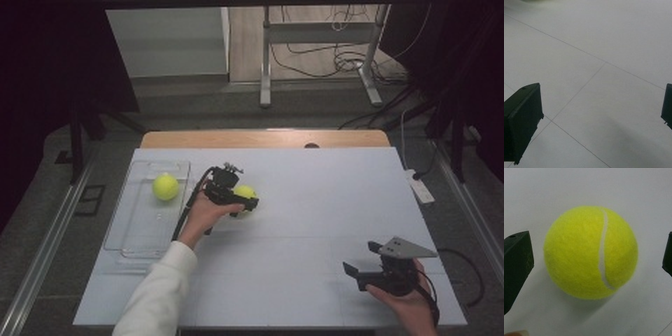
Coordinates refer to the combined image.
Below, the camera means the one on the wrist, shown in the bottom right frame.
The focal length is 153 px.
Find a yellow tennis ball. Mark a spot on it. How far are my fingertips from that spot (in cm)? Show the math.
Where the fingertips would meet: at (595, 245), depth ≈ 10.8 cm
Yellow tennis ball: at (591, 252), depth ≈ 8.0 cm
Ahead = object depth − fingertip depth = 8.0 − 10.8 = -2.8 cm
Right of the fingertips ≈ -0.3 cm
Down from the fingertips ≈ 0.5 cm
Total distance = √(ahead² + right² + down²) = √((-2.8)² + (-0.3)² + 0.5²) = 2.9 cm
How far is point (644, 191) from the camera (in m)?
0.17
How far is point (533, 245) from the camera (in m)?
0.14
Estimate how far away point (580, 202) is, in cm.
15.7
